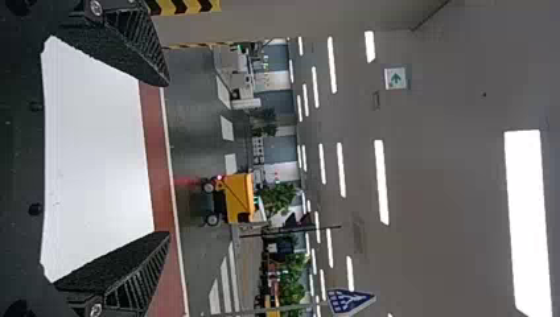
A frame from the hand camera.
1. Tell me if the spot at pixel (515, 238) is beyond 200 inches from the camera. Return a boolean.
False
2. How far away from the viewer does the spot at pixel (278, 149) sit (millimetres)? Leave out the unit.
11590
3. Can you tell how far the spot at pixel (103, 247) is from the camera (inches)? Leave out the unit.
17.2
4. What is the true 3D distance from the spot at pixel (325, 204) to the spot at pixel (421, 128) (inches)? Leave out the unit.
255.8
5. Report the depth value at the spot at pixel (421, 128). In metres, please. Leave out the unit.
3.069
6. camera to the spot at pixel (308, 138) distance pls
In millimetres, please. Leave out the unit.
10813
